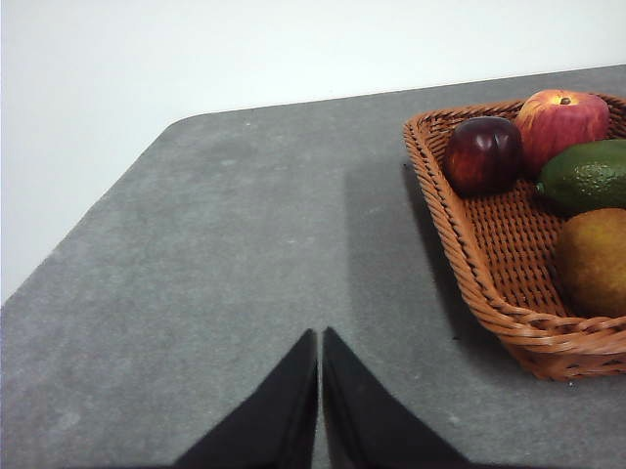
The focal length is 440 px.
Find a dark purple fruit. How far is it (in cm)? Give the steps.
Pixel: (483, 154)
Edges: (444, 156), (522, 156)
Size in pixels = 522 - 444 = 78 px
Physical size ≈ 6.0 cm
Depth = focal length · physical size / size in pixels = 440 · 6.0 / 78 = 33.8 cm
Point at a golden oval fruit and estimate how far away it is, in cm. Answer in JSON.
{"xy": [594, 261], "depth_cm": 23.6}
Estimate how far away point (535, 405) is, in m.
0.227
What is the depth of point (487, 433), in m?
0.217
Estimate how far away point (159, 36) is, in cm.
65.5
